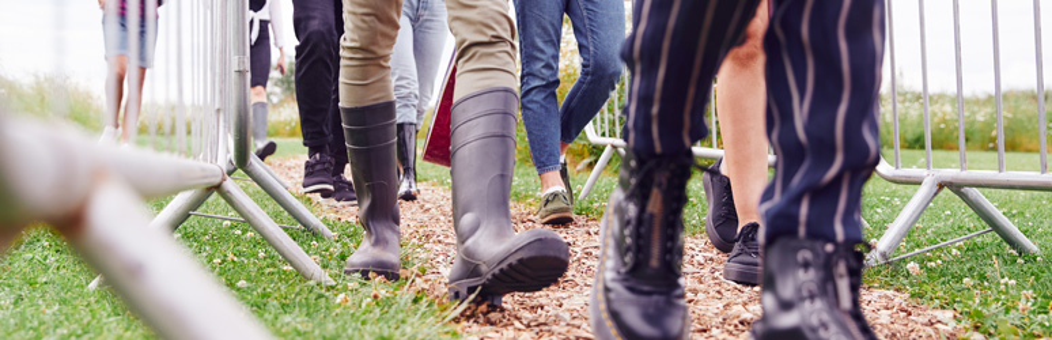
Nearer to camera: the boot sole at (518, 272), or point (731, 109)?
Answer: the boot sole at (518, 272)
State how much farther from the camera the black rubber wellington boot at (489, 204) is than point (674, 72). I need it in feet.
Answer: 1.1 feet
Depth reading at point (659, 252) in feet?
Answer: 4.4 feet
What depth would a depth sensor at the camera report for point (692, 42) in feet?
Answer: 4.4 feet
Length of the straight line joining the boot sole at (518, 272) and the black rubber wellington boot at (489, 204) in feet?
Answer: 0.6 feet
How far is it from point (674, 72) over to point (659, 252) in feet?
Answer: 0.9 feet
